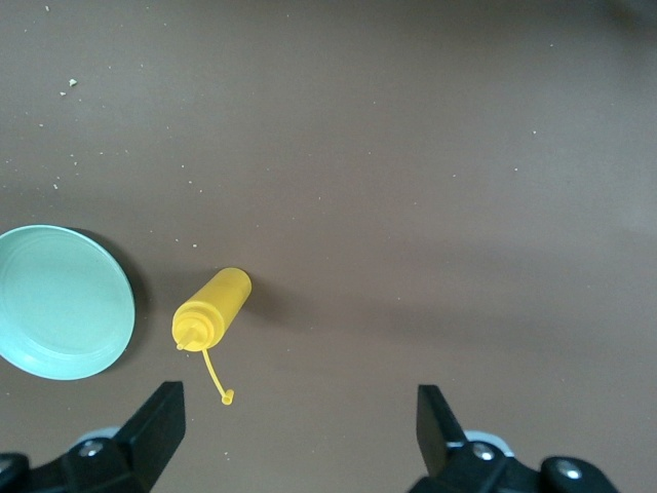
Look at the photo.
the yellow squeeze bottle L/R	Left.
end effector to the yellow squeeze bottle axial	18.8 cm.
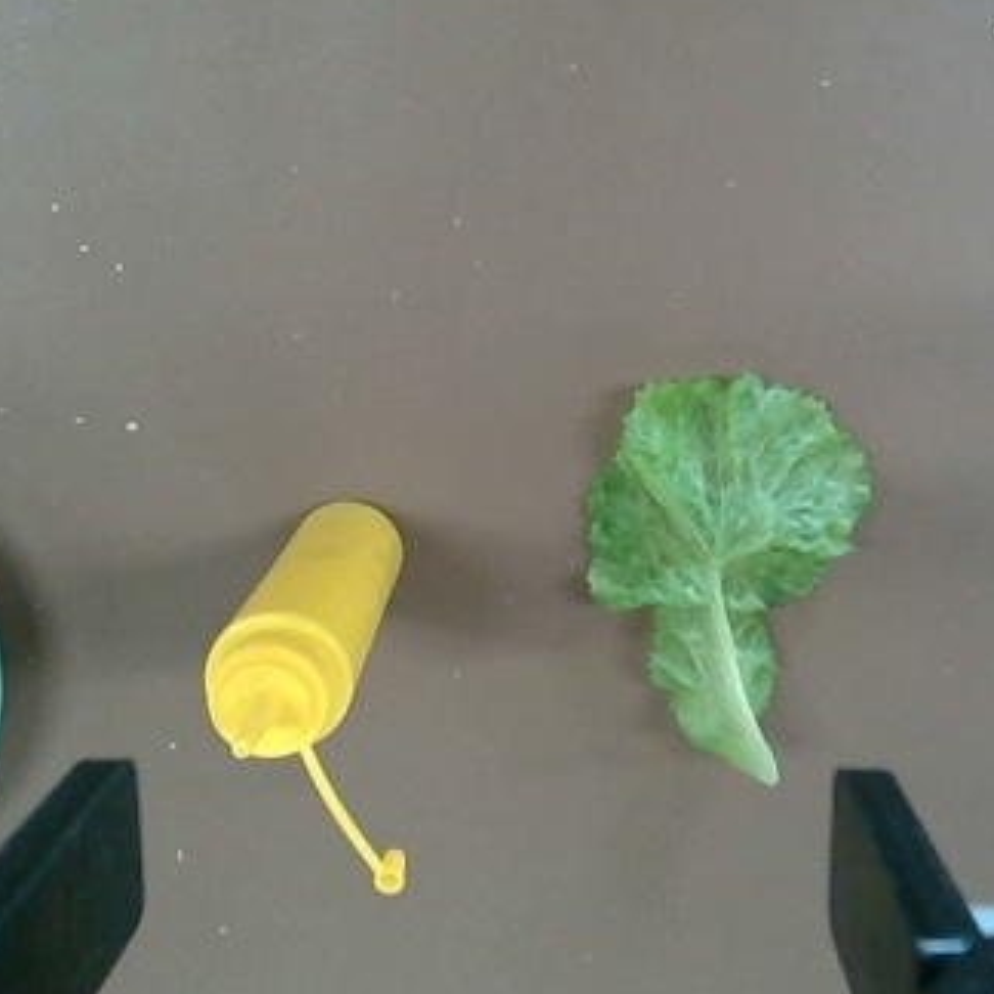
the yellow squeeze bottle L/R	Left.
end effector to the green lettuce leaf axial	32.9 cm.
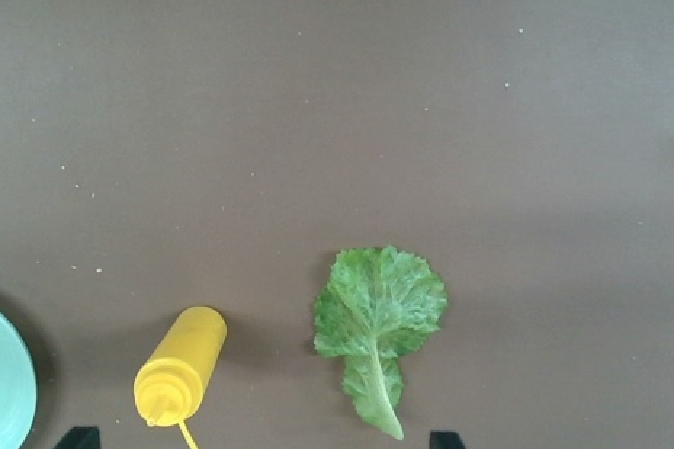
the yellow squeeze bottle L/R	Left.
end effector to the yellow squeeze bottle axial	19.8 cm.
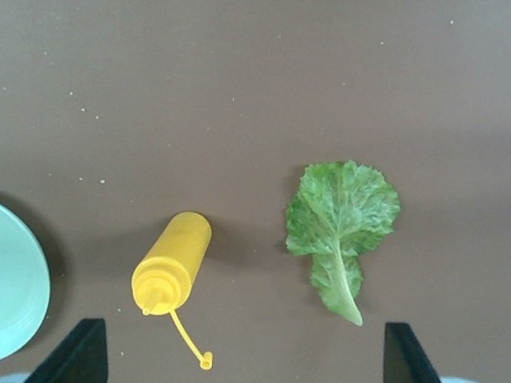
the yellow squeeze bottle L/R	Left.
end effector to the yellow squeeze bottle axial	19.5 cm.
